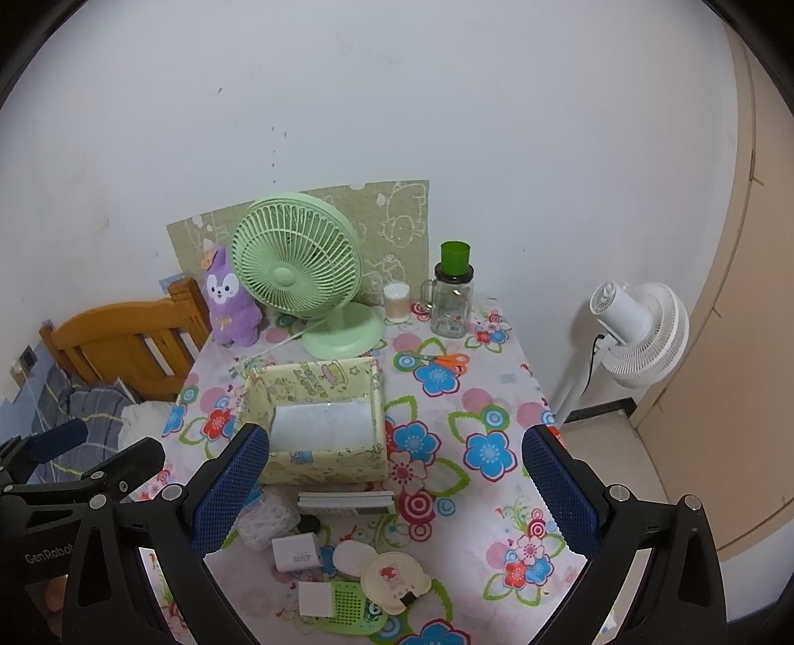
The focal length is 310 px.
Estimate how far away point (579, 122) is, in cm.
43.8
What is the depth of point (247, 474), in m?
0.088
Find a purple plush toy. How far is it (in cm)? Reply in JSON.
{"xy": [235, 316], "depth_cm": 58.5}
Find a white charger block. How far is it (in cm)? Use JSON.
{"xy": [296, 551], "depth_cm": 29.3}
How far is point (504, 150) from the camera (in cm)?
49.7
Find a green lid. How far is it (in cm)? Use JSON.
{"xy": [453, 251], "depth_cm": 50.0}
